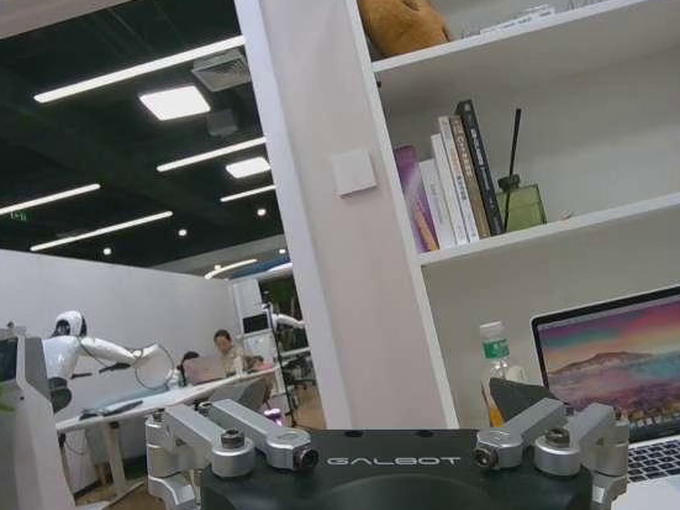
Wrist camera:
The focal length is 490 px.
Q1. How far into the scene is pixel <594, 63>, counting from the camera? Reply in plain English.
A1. The camera sees pixel <594, 63> at a depth of 100.9 centimeters.

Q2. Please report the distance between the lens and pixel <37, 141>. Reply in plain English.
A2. The distance between the lens and pixel <37, 141> is 504.1 centimeters.

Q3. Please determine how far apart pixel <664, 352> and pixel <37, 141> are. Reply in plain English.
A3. The segment joining pixel <664, 352> and pixel <37, 141> has a length of 578.0 centimeters.

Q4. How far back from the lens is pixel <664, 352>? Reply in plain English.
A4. Seen from the camera, pixel <664, 352> lies at a depth of 63.6 centimeters.

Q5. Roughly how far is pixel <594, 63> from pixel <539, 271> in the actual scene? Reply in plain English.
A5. Measured point to point, pixel <594, 63> and pixel <539, 271> are 44.5 centimeters apart.

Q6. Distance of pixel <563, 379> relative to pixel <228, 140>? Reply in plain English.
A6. The estimated distance from pixel <563, 379> to pixel <228, 140> is 600.3 centimeters.

